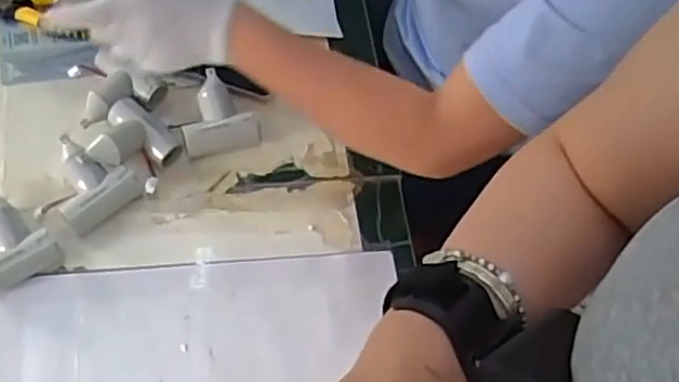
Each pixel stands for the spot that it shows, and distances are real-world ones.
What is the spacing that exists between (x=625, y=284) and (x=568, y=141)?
130 millimetres

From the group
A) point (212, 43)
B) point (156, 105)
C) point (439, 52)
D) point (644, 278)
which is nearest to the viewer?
point (644, 278)

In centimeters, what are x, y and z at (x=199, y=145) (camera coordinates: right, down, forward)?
(-14.1, -4.6, 68.7)

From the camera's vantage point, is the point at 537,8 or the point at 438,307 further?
the point at 537,8

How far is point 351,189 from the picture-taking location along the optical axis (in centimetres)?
72.0

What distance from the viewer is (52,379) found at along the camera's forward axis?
1.932 feet

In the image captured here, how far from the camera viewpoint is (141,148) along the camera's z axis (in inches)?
26.06

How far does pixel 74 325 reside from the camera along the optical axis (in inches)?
23.92

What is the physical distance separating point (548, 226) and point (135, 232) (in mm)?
412

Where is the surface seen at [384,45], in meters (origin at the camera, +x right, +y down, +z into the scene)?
(0.053, -0.175, 0.857)

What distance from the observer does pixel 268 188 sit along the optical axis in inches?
27.39

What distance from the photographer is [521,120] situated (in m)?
0.60

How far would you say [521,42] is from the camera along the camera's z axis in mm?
585

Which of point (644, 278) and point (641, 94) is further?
point (641, 94)

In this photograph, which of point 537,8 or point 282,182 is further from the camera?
point 282,182

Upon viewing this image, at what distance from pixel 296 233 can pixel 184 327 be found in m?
0.14

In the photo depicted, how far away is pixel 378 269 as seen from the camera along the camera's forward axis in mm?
676

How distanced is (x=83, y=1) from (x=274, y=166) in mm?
247

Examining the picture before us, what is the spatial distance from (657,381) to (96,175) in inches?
20.74

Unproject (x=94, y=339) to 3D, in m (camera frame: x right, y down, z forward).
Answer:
(-0.222, 0.134, 0.607)

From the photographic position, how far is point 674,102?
0.35 metres

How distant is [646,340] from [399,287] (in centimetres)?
10.8

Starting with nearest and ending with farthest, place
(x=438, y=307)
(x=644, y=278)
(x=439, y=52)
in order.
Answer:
(x=644, y=278) → (x=438, y=307) → (x=439, y=52)
